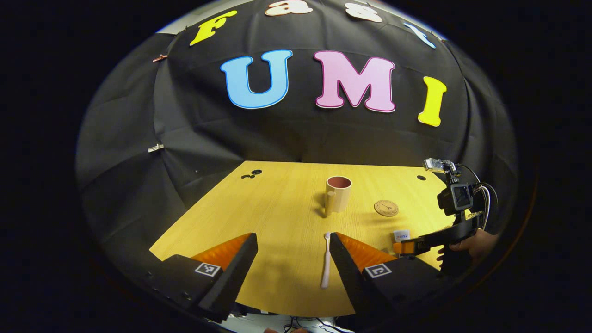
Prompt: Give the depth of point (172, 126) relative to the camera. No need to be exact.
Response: Approximately 21 in.

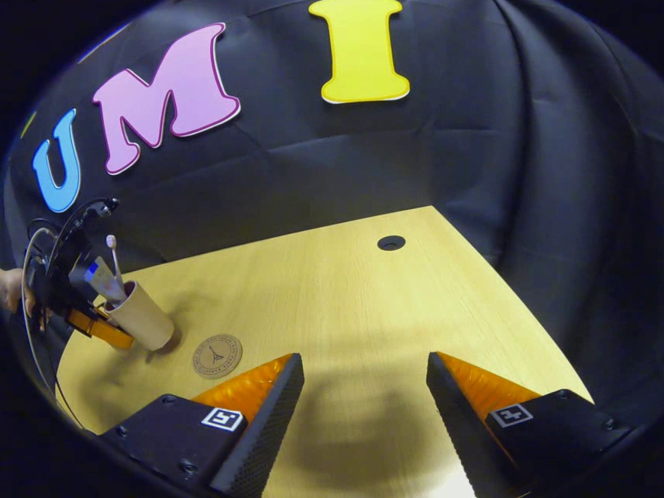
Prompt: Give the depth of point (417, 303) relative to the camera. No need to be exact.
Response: Approximately 12 in.

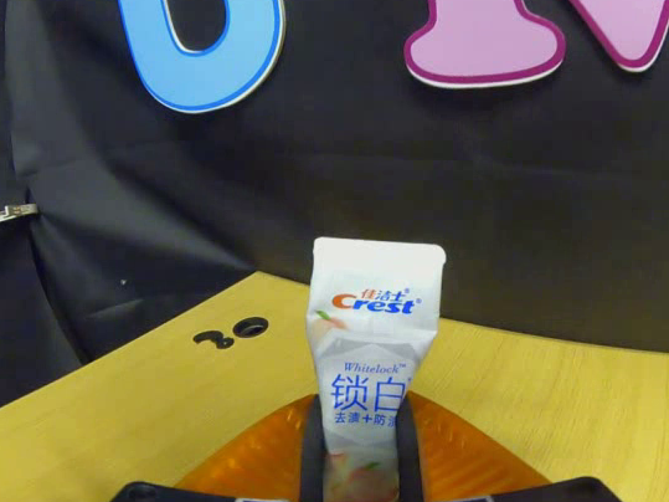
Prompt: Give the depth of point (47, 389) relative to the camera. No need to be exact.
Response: Approximately 17 in.

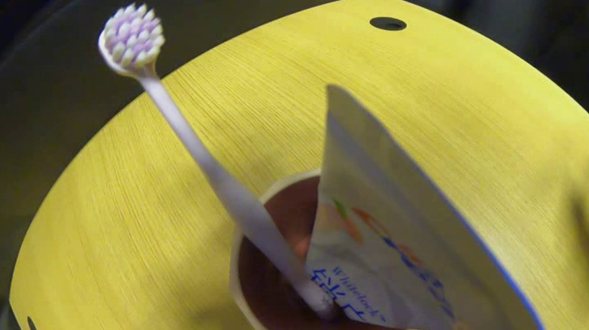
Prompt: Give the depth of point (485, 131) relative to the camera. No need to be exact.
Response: Approximately 9 in.

